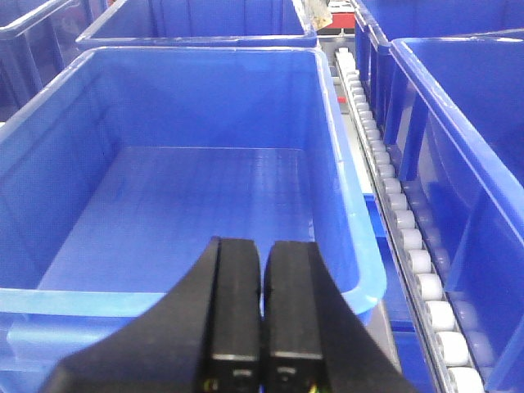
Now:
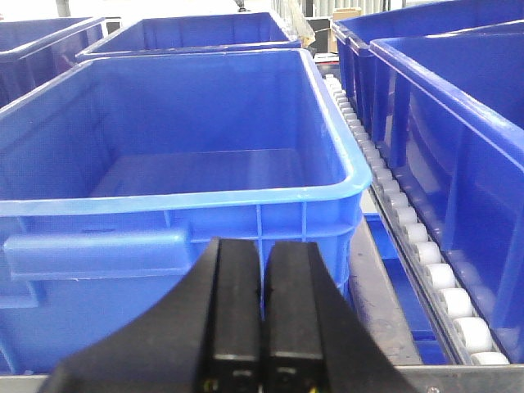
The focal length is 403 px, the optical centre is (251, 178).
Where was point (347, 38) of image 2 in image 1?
[366, 26]
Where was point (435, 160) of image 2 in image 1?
[448, 198]
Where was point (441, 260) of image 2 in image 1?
[442, 297]
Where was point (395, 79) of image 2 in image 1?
[415, 97]
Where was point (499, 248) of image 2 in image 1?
[503, 318]
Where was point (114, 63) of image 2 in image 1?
[117, 53]
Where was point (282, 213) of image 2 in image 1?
hidden
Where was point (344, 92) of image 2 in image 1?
[358, 72]
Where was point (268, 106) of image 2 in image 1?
[278, 106]
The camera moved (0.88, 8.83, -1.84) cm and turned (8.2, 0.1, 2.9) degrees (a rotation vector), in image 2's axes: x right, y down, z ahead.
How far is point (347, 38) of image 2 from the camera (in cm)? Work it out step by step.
Match in image 1: (366, 26)
Lens distortion: small
With the camera's turn undone = (366, 26) rotated by (-8.2, -0.1, -2.9) degrees = (354, 84)
Shift in y = 84 - 38 = 46 px
Pixels from centre = 84 - 178 = -94 px
Depth = (focal length · move down - pixels from centre · move ahead) / shift = (403 · 8.83 - (-94) · (-1.84)) / 46 = (3558.49 - 172.96) / 46 = 3385.53 / 46 = 73.6 cm
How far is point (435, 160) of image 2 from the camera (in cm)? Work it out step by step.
Match in image 1: (448, 198)
Lens distortion: small
With the camera's turn undone = (448, 198) rotated by (-8.2, -0.1, -2.9) degrees = (452, 246)
Shift in y = 246 - 160 = 86 px
Pixels from centre = 246 - 178 = 68 px
Depth = (focal length · move down - pixels from centre · move ahead) / shift = (403 · 8.83 - 68 · (-1.84)) / 86 = (3558.49 - (-125.12)) / 86 = 3683.61 / 86 = 42.8 cm
